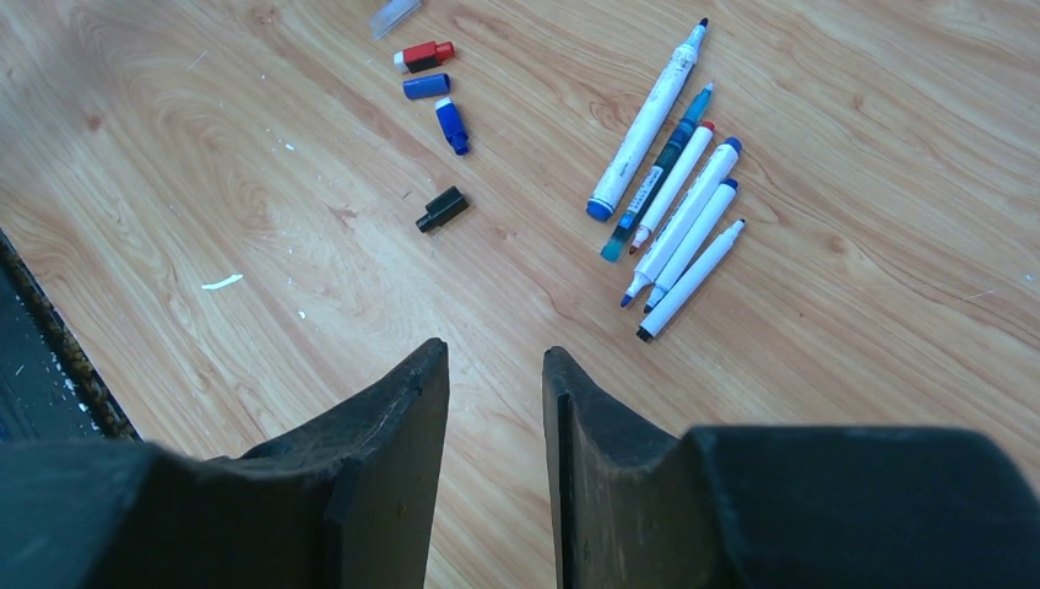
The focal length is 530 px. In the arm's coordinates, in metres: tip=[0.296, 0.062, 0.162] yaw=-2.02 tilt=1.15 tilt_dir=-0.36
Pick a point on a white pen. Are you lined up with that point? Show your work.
White pen: at (691, 281)
Where the gripper would land if lowered vertically: (559, 392)
Error right in the image ≈ 0.073 m
Error up in the image ≈ 0.055 m
Image right, in the arm's axes = (cos(yaw), sin(yaw)) = (cos(-2.02), sin(-2.02)) = (-0.434, -0.901)
Image up, in the arm's axes = (-sin(yaw), cos(yaw)) = (0.901, -0.434)
Move = error right × image right + error up × image up = 0.073 × (-0.434, -0.901) + 0.055 × (0.901, -0.434) = (0.018, -0.090) m
New position = tip + move = (0.296, 0.062) + (0.018, -0.090) = (0.314, -0.028) m
Distance to move = √(0.018² + (-0.090)²) = 0.092 m
Lined up (within 0.02 m)? 0.092 ≥ 0.02, so no
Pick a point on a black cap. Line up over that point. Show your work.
Black cap: at (449, 203)
Where the gripper would land if lowered vertically: (559, 392)
Error right in the image ≈ -0.062 m
Error up in the image ≈ 0.113 m
Image right, in the arm's axes = (cos(yaw), sin(yaw)) = (cos(-2.02), sin(-2.02)) = (-0.434, -0.901)
Image up, in the arm's axes = (-sin(yaw), cos(yaw)) = (0.901, -0.434)
Move = error right × image right + error up × image up = -0.062 × (-0.434, -0.901) + 0.113 × (0.901, -0.434) = (0.129, 0.007) m
New position = tip + move = (0.296, 0.062) + (0.129, 0.007) = (0.425, 0.069) m
Distance to move = √(0.129² + 0.007²) = 0.129 m
Lined up to begin with (within 0.02 m)? 0.129 ≥ 0.02, so no
